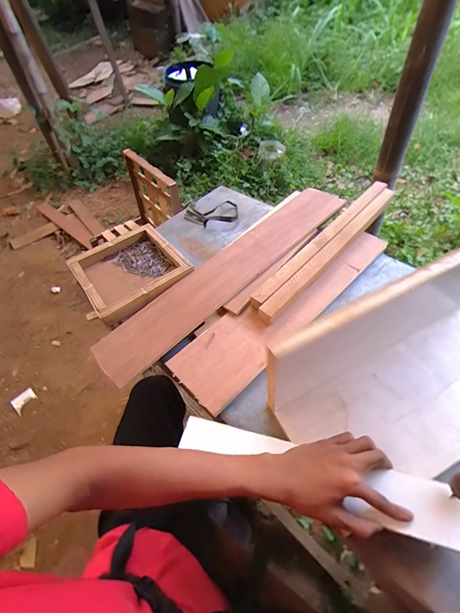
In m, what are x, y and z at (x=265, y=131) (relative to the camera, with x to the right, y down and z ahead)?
(0.250, -1.249, 2.136)

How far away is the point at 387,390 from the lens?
0.478 metres

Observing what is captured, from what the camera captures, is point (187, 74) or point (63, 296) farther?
point (187, 74)

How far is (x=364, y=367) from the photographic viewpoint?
1.650ft

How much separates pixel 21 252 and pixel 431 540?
2.406 m

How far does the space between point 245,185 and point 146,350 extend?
1.745 metres

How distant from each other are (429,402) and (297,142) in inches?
98.11

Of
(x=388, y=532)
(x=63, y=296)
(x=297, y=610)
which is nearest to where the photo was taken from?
(x=388, y=532)

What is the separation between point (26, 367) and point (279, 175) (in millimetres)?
1874

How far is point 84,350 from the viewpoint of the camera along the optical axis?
4.549 feet

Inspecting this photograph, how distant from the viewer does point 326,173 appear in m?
2.216

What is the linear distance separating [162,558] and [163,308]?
42.3cm

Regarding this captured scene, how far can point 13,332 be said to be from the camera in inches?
61.35

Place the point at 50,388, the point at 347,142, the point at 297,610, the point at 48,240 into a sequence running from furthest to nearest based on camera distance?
the point at 347,142
the point at 48,240
the point at 50,388
the point at 297,610

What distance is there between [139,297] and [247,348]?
267 mm

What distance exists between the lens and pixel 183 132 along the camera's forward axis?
6.849 ft

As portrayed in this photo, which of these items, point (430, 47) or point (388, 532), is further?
point (430, 47)

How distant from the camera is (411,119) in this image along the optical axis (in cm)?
96.8

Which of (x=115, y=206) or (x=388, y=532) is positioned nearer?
(x=388, y=532)

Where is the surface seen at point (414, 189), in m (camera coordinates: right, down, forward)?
(1.261, -0.799, 2.046)

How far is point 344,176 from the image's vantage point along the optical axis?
2217mm

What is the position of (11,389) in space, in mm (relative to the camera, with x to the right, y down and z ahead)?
(-959, 362, 1314)

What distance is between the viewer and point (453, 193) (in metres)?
1.980
